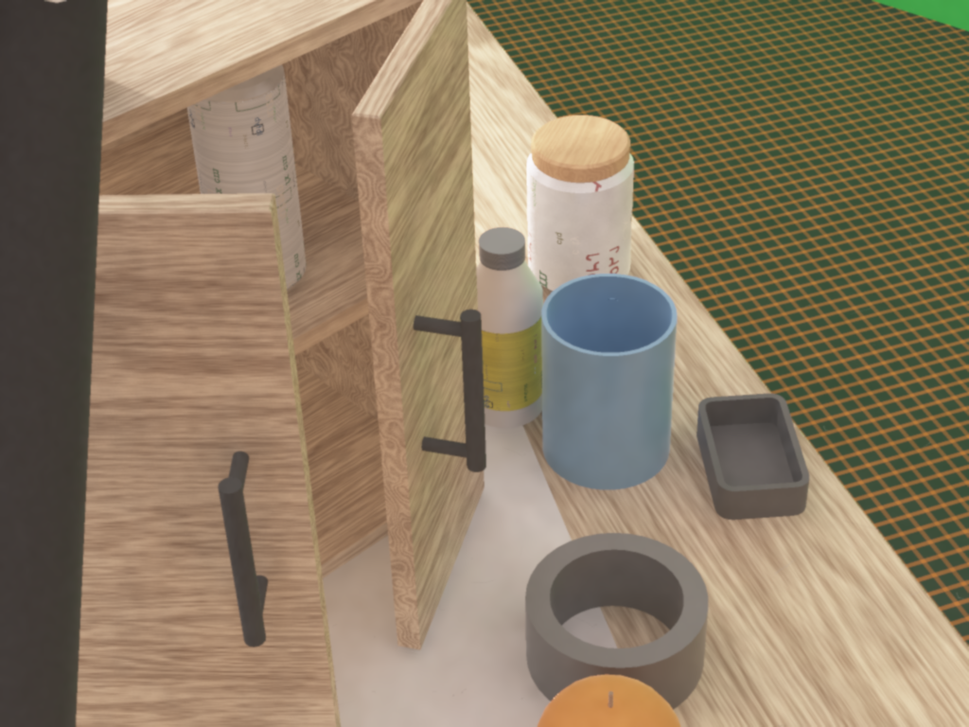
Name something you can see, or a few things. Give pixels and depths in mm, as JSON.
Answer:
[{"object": "tray", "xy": [751, 456], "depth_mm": 1135}, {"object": "jar", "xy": [579, 200], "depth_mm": 1219}]

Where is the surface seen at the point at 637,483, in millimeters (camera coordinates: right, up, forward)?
(99, -78, 1120)

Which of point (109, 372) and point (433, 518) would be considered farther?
point (433, 518)

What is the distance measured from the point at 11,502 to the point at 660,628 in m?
0.50

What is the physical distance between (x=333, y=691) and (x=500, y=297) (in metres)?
0.29

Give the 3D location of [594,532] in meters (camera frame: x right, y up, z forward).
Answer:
(0.070, -0.107, 1.088)

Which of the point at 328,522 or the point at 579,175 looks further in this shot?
the point at 579,175

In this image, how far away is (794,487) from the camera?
108.0 centimetres

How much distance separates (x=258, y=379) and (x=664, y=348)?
1.154ft

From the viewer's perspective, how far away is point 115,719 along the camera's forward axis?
94.1 cm

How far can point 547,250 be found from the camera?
125.7 centimetres

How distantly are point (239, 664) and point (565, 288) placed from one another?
1.104 feet

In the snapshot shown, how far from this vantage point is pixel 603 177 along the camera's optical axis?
1.21 metres

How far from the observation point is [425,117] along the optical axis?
85.4 centimetres

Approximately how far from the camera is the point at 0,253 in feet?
1.86

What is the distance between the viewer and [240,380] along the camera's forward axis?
78.6 centimetres

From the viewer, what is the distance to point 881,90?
3240mm

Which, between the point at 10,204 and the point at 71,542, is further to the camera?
the point at 71,542
